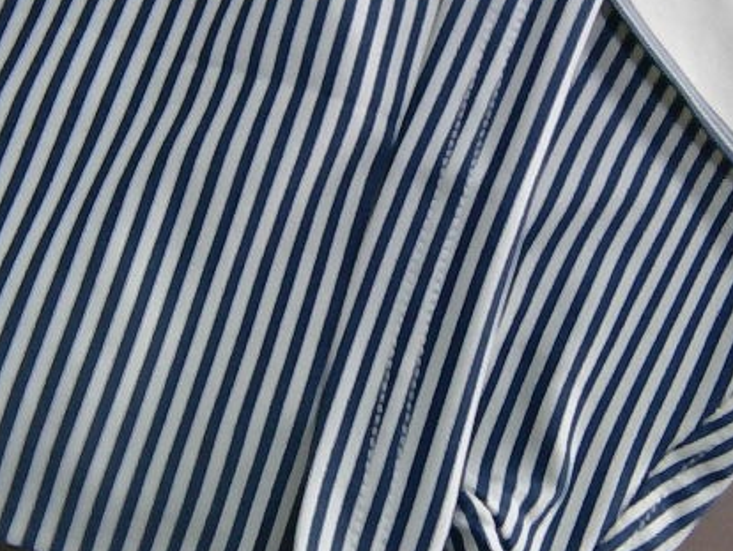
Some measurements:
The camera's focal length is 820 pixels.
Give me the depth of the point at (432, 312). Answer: 20 centimetres or so.
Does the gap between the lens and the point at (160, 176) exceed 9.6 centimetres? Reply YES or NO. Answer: YES
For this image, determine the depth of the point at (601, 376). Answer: Roughly 21 centimetres from the viewpoint.
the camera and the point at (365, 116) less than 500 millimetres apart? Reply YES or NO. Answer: YES
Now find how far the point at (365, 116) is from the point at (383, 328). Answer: 5 centimetres
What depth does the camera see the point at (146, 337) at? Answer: Roughly 19 centimetres from the viewpoint.
